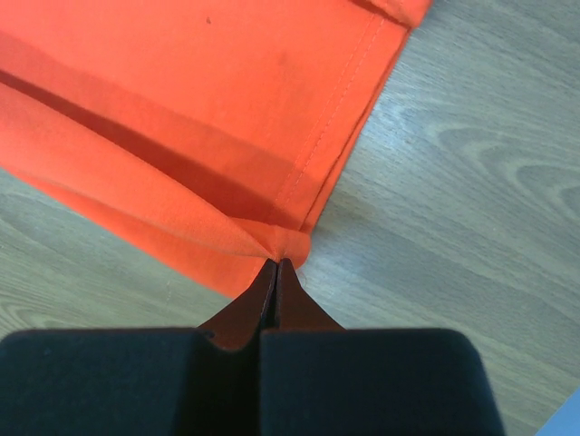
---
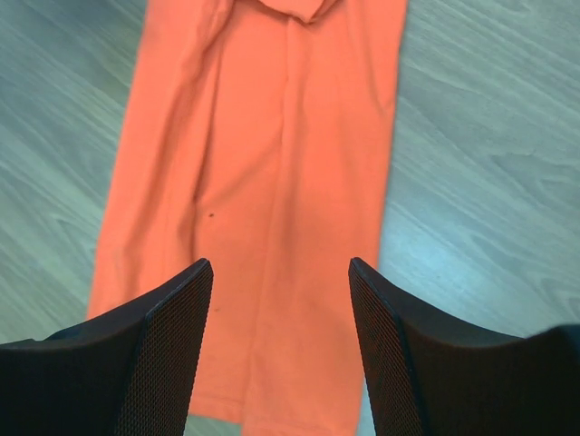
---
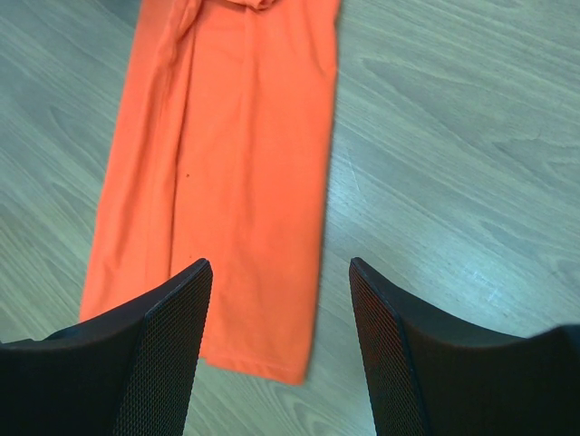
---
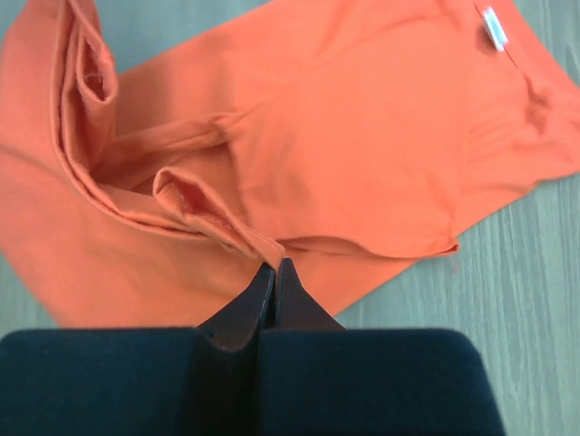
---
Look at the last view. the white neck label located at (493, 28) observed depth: 28.1 cm
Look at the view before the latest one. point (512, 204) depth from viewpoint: 27.2 cm
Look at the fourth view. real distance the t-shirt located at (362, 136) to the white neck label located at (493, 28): 14.0 cm
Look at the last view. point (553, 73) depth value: 28.5 cm
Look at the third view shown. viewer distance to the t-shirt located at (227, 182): 34.5 cm
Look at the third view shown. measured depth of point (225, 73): 35.7 cm
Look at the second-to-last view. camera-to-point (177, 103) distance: 36.6 cm
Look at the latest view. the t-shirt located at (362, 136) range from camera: 27.1 cm
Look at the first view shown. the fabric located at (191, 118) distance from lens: 18.8 cm
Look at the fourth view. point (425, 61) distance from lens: 27.9 cm
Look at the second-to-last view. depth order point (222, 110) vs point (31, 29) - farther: point (31, 29)
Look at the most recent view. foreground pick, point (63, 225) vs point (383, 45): point (63, 225)
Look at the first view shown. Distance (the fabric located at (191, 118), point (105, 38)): 5.9 cm
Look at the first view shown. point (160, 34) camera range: 18.0 cm
